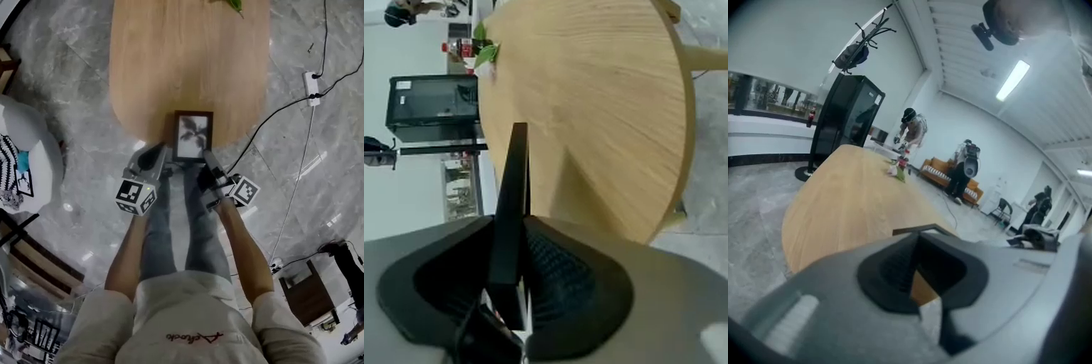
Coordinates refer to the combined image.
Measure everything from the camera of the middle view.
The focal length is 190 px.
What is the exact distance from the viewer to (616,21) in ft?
0.362

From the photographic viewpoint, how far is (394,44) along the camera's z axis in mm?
1337

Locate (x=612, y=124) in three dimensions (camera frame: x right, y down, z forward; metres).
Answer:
(0.055, -0.044, 0.148)

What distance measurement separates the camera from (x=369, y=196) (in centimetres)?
132.9

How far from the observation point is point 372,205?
4.390 ft

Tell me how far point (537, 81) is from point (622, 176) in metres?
0.189

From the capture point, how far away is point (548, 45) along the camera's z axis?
20.2 centimetres

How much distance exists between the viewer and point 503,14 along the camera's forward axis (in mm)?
343

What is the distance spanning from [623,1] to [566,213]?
222 mm

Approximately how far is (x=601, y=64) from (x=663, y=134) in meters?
0.079

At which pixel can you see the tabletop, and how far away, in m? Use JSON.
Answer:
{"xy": [617, 86], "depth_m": 0.133}

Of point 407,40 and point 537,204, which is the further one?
point 407,40

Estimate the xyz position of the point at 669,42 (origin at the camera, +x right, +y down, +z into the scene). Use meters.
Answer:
(0.079, -0.076, 0.085)

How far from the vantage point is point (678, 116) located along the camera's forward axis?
0.324 feet

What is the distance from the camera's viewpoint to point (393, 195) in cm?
142.6

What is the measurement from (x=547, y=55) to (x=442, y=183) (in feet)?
5.649

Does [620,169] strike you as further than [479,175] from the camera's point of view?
No

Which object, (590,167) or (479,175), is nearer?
(590,167)
